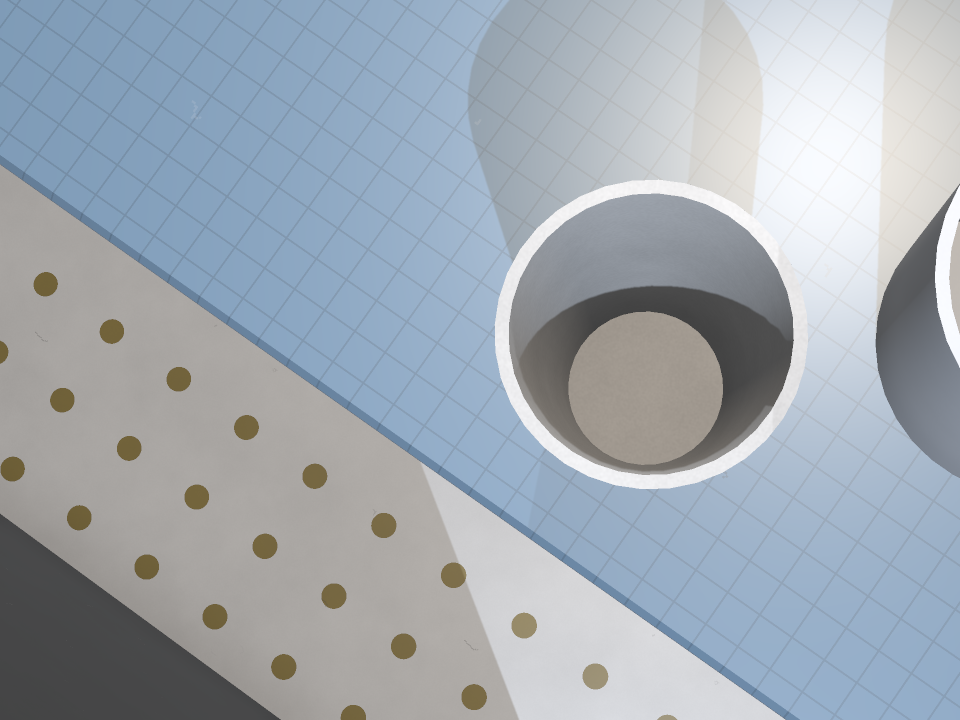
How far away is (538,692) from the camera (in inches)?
50.01

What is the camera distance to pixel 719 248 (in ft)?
1.538

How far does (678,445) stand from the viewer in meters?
0.543

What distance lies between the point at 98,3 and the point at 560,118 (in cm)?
13.1

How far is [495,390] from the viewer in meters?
0.552

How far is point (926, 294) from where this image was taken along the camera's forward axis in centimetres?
45.5

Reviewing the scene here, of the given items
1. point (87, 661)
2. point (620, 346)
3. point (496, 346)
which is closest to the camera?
point (496, 346)

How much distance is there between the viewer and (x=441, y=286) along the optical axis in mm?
557

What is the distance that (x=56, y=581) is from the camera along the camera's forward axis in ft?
3.957

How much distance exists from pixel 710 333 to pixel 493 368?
0.059 meters

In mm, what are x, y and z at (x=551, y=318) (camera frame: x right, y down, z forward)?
(17, -10, 496)

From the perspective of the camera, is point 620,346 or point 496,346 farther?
point 620,346

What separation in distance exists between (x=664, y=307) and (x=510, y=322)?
0.104 m

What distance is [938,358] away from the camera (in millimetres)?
457

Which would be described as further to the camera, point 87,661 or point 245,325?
point 87,661

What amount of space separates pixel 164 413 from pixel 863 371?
2.685 ft

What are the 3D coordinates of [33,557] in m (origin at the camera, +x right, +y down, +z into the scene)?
(-0.264, 0.117, 1.232)

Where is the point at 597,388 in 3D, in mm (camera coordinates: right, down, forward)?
(31, 7, 547)

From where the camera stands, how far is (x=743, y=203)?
0.554 meters

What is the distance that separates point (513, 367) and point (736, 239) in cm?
5.7

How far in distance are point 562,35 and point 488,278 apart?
69 mm

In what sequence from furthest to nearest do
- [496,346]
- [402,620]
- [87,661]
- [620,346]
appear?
[402,620] → [87,661] → [620,346] → [496,346]

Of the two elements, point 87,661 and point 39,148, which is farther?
point 87,661
